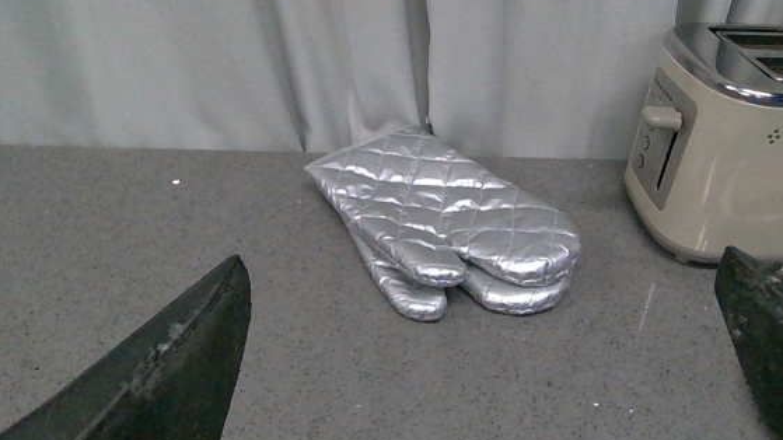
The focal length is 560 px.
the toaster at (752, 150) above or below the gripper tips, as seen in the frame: Above
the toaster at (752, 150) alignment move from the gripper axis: Right: 25.1 cm / down: 14.3 cm
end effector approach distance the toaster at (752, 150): 30.7 cm
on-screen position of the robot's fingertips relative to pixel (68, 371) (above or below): Above
